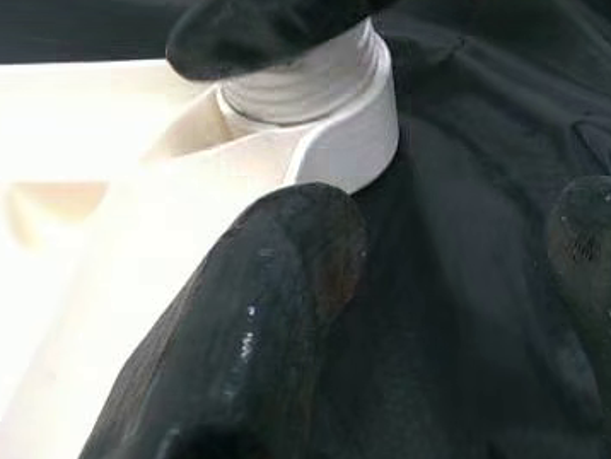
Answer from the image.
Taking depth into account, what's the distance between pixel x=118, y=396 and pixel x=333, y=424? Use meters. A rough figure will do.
The distance is about 0.11 m.
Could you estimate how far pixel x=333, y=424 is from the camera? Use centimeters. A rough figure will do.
17 cm.
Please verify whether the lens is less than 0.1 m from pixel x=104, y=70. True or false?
False.
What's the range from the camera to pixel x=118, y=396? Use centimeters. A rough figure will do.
Close to 7 cm.
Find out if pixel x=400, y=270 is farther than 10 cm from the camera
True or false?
True.
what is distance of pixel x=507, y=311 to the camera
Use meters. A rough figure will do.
Roughly 0.18 m from the viewpoint.
